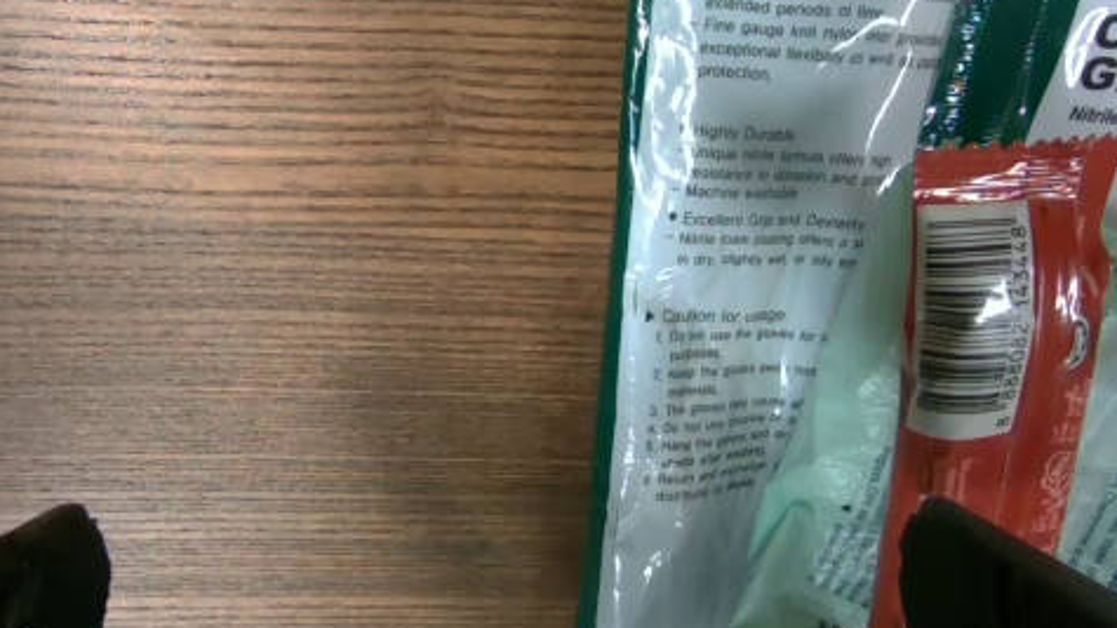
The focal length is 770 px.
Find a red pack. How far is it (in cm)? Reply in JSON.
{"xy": [1012, 255], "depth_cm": 9.8}
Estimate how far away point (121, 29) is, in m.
0.14
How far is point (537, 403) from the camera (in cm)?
15.7
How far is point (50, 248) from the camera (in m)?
0.14
